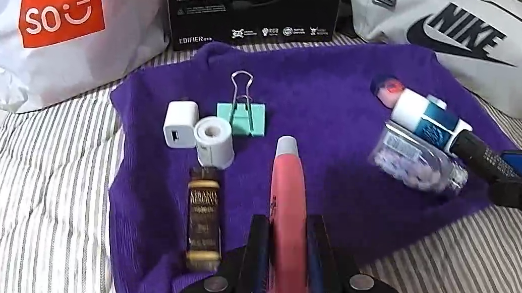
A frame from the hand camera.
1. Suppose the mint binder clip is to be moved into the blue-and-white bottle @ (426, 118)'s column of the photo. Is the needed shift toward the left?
No
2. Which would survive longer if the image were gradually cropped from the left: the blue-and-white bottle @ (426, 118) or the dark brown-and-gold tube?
The blue-and-white bottle
